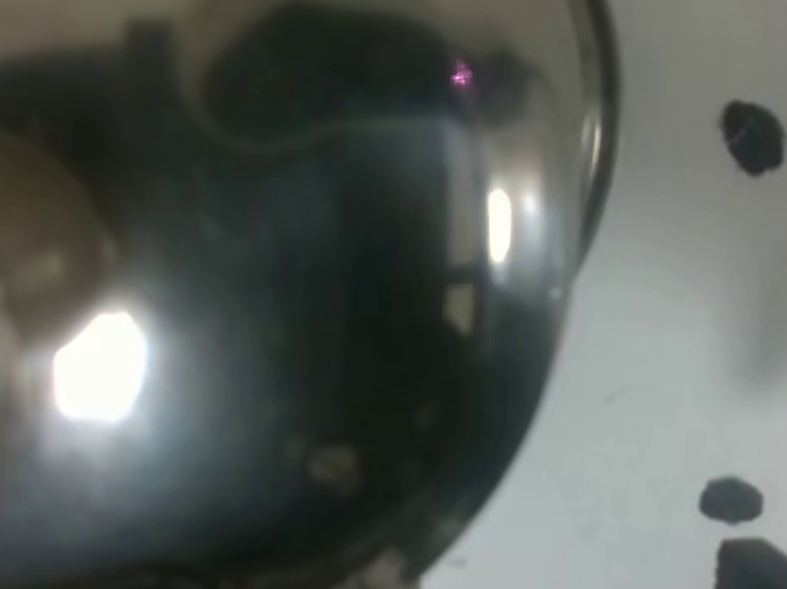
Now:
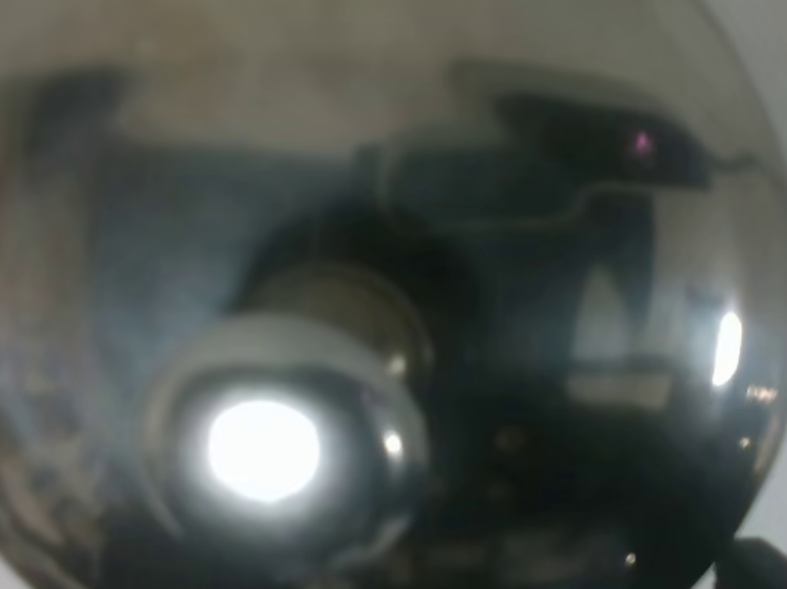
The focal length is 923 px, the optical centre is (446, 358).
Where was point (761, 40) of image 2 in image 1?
out of view
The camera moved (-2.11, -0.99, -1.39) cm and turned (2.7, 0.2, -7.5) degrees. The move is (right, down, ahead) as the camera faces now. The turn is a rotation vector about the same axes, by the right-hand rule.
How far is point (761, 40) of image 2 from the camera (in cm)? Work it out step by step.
In image 1: out of view, so can't triangulate
Estimated depth ≈ 15.0 cm
